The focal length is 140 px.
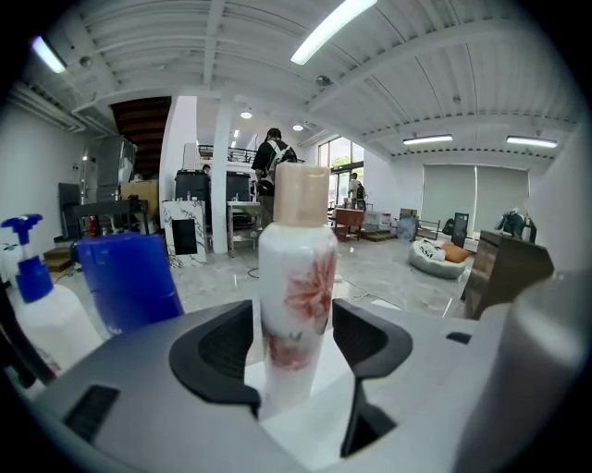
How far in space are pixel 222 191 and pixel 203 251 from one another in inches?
35.39

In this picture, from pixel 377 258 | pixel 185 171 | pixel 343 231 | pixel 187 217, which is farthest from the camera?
pixel 343 231

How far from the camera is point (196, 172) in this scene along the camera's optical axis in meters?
1.823

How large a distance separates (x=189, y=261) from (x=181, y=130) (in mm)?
2522

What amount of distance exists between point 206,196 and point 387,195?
5.477 m

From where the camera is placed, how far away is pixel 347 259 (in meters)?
2.083

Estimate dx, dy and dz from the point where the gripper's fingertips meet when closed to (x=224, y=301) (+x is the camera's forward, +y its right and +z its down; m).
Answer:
(0.903, -0.591, 0.504)

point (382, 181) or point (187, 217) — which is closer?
point (187, 217)

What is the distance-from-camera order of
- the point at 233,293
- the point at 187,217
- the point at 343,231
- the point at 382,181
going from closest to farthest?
1. the point at 233,293
2. the point at 187,217
3. the point at 343,231
4. the point at 382,181

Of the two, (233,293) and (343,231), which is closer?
(233,293)

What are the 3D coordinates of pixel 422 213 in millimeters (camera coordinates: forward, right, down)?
(3597, 4145, -667)

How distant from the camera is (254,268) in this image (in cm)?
164.7

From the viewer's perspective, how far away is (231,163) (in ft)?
20.407

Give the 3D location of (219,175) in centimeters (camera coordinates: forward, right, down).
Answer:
(178.0, -108.4, -84.1)

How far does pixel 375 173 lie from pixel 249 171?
5997 millimetres

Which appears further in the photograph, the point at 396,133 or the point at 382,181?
the point at 382,181

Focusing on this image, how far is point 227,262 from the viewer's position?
171.3 centimetres

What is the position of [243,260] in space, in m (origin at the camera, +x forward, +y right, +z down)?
(1.843, -0.709, 0.358)

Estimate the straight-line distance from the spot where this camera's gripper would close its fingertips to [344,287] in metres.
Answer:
1.399

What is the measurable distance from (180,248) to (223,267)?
0.572m

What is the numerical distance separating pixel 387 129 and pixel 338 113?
4.426ft

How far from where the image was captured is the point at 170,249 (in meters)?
1.302

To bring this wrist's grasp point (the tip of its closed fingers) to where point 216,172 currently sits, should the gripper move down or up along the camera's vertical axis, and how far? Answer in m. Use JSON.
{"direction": "up", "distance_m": 0.943}

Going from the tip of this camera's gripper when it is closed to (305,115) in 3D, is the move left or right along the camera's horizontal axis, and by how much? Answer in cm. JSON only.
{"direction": "right", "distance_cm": 19.9}

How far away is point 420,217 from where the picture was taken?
3651mm

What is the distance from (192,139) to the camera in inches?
110.32

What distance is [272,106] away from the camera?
195.7cm
